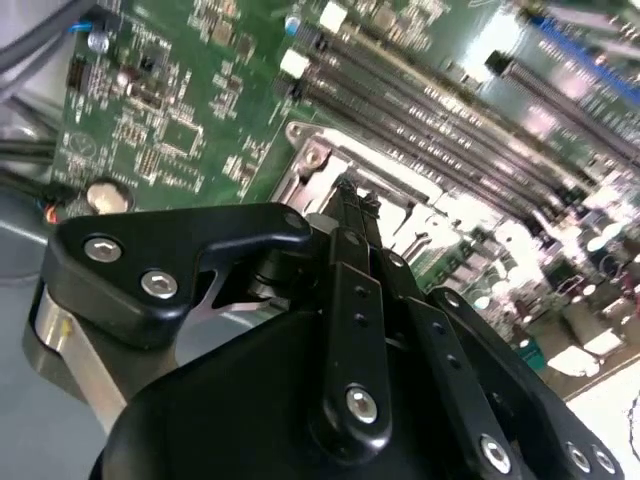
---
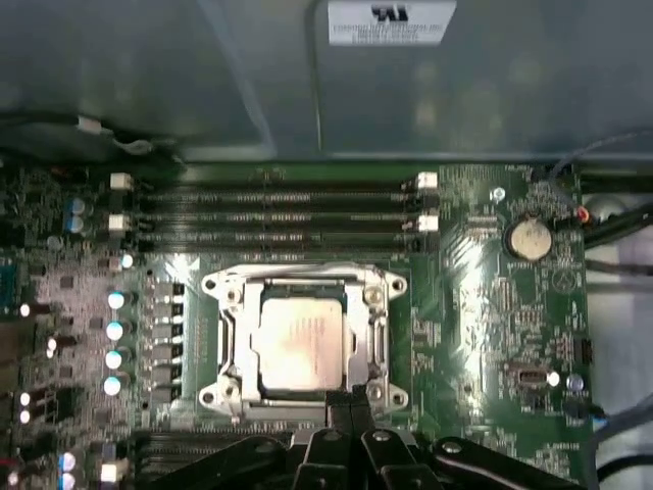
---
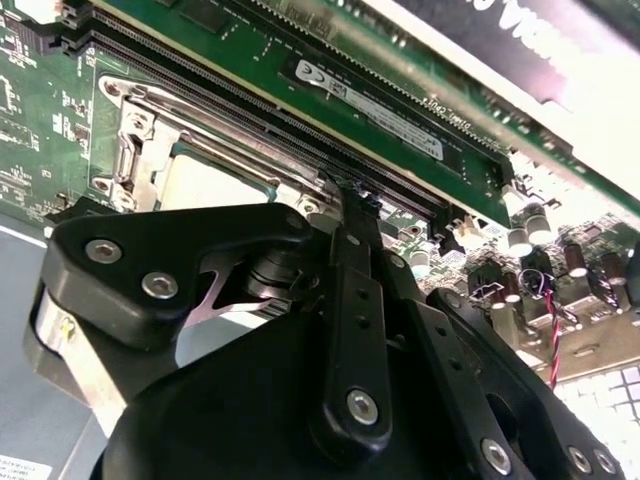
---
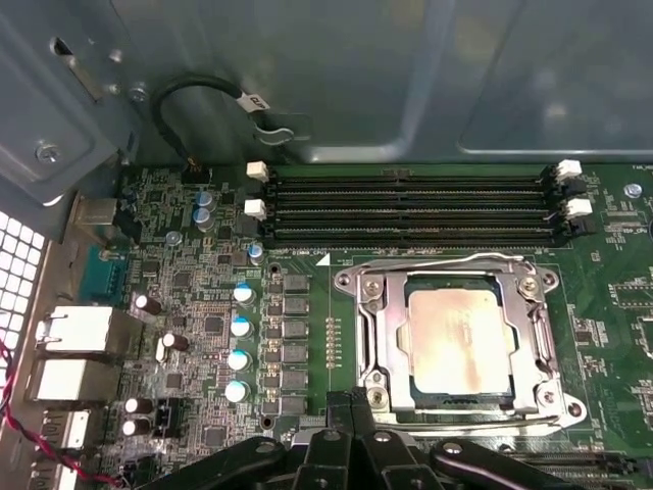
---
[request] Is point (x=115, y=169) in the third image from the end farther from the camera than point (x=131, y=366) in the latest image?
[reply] yes
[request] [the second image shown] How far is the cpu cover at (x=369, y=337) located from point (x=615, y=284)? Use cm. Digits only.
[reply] 14.1
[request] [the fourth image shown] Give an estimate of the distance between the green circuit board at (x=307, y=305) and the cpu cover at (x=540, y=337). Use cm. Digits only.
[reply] 10.0
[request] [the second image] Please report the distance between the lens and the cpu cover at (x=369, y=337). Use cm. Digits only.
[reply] 19.6
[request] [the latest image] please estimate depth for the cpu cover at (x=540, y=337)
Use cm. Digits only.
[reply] 17.0
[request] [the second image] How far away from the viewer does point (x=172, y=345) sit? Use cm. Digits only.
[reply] 19.7
